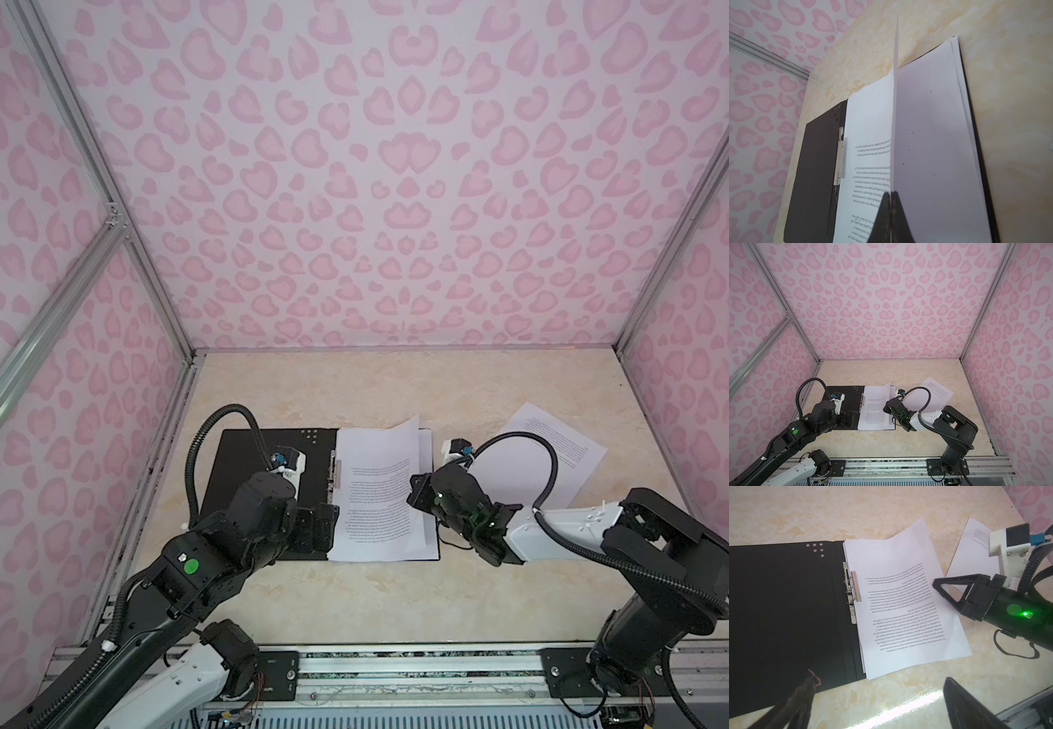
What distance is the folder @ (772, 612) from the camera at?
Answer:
Around 266 mm.
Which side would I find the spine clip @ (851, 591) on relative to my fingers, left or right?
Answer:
Left.
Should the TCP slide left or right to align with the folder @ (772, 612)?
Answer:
Left.
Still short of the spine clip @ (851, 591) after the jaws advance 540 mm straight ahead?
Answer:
No.
